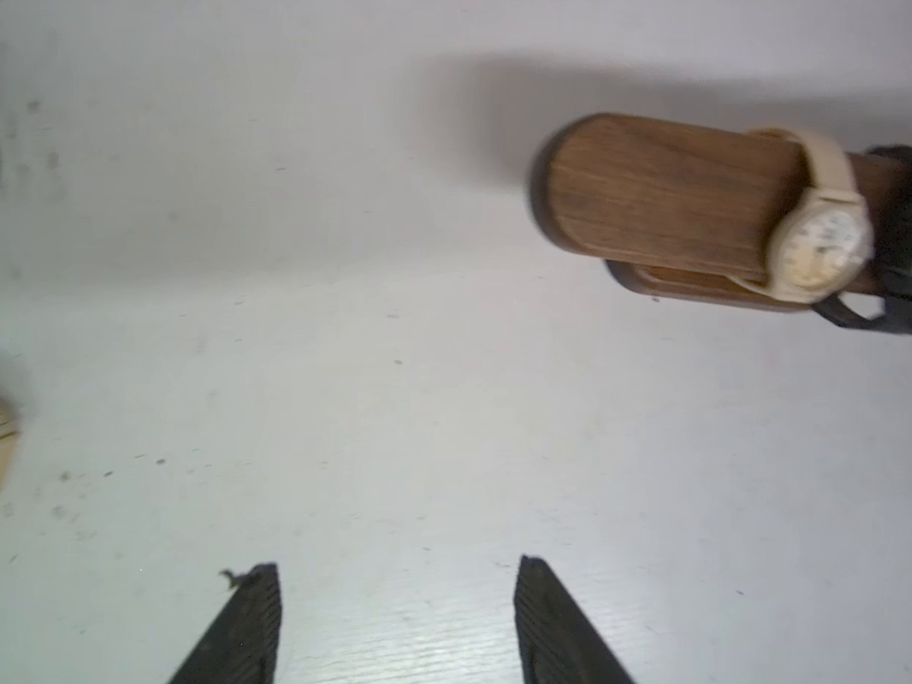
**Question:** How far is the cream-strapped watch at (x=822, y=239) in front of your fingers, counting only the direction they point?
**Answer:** About 10.2 centimetres

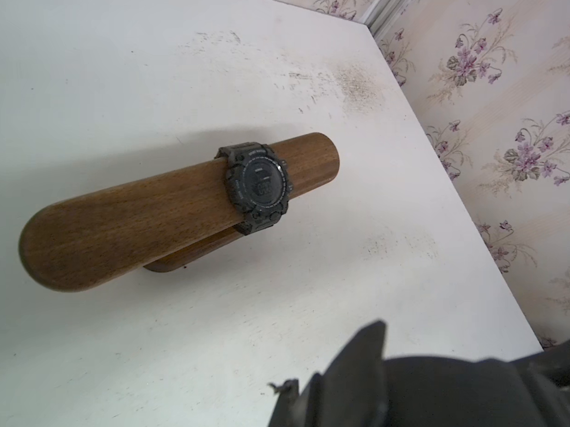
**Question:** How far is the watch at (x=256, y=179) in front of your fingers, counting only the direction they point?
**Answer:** About 16.2 centimetres

